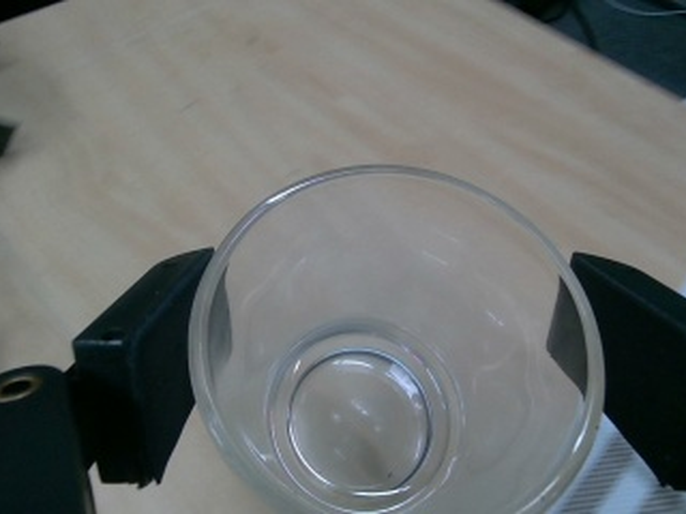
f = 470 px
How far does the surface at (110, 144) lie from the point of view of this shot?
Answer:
It's about 0.298 metres away.
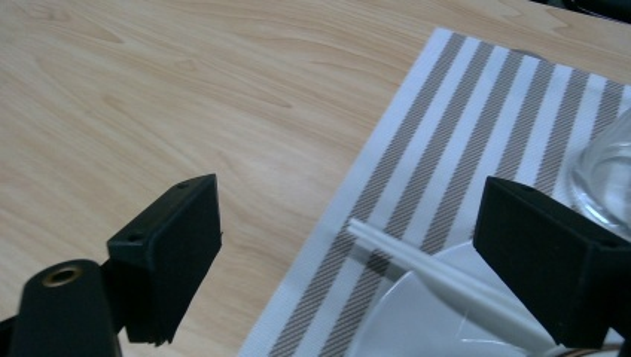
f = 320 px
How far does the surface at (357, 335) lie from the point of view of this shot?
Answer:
It's about 0.155 metres away.
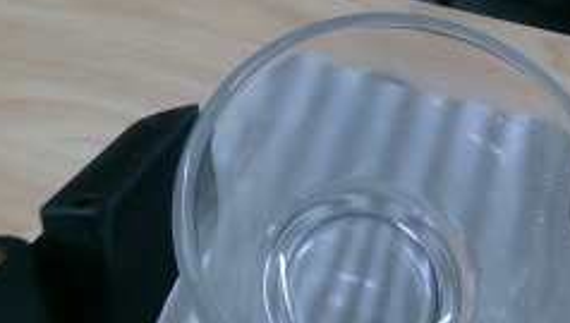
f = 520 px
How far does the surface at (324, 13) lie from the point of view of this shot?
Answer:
It's about 0.299 metres away.
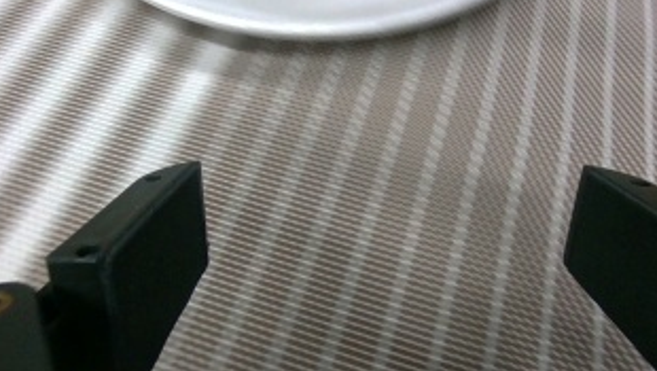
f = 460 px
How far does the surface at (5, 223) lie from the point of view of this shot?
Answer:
It's about 0.134 metres away.
